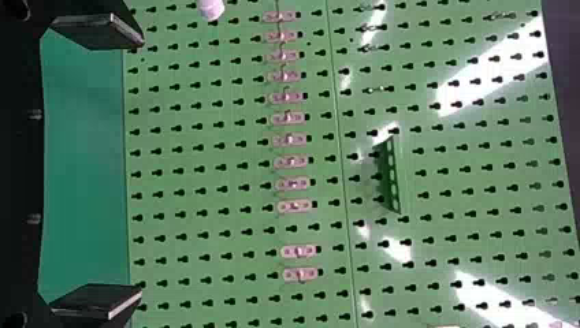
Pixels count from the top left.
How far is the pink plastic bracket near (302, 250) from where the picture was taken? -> about 64.8 centimeters
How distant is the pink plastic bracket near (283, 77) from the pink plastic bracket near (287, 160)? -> about 19.6 centimeters
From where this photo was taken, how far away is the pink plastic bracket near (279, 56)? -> about 69.0 centimeters
